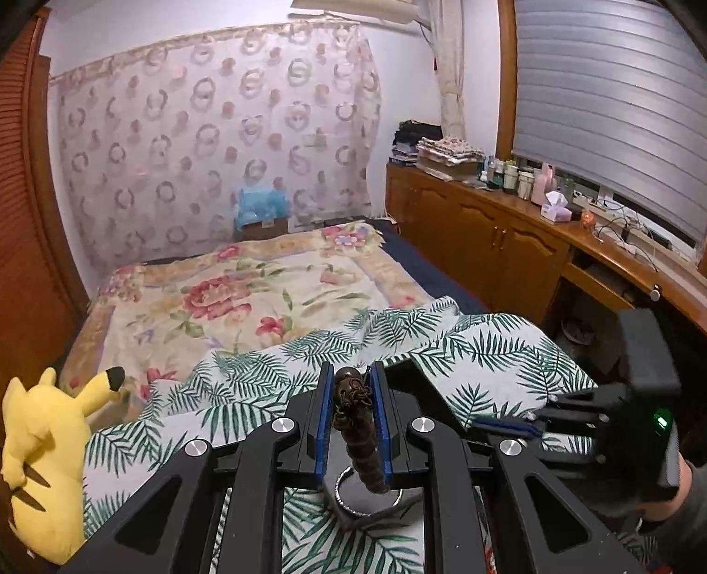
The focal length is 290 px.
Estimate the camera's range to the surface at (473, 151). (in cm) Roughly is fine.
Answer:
151
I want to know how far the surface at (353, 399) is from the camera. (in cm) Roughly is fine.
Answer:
11
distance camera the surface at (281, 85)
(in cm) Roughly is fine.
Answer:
150
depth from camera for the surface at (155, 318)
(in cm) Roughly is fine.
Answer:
84
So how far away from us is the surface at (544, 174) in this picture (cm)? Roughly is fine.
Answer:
117
